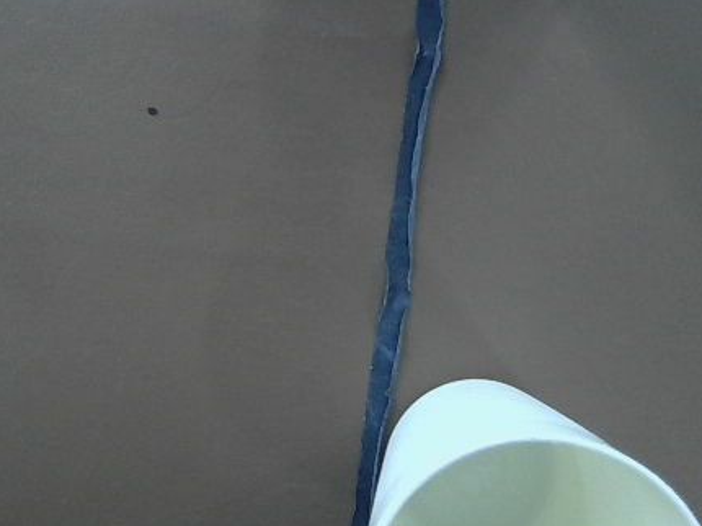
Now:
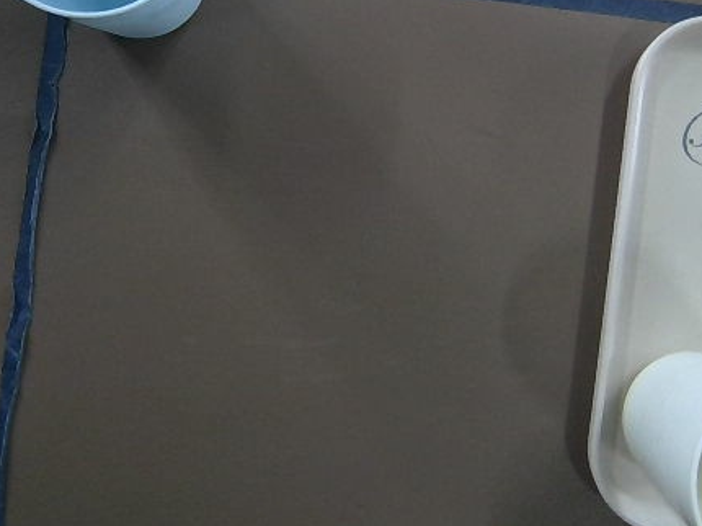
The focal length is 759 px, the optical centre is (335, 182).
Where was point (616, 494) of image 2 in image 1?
out of view
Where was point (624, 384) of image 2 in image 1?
out of view
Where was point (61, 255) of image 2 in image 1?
[449, 223]
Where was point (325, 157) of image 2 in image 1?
out of view
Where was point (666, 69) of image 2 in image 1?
out of view
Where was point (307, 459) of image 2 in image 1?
out of view
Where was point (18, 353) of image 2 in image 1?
[394, 353]
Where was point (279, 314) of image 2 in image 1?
out of view
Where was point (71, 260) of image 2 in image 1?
[462, 230]
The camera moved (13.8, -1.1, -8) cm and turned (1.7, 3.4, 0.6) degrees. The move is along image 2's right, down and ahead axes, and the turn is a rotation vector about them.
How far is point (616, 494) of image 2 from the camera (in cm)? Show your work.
In image 1: out of view, so can't triangulate
Estimated depth ≈ 32.4 cm
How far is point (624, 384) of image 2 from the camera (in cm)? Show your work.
In image 1: out of view, so can't triangulate
Estimated depth ≈ 32.8 cm
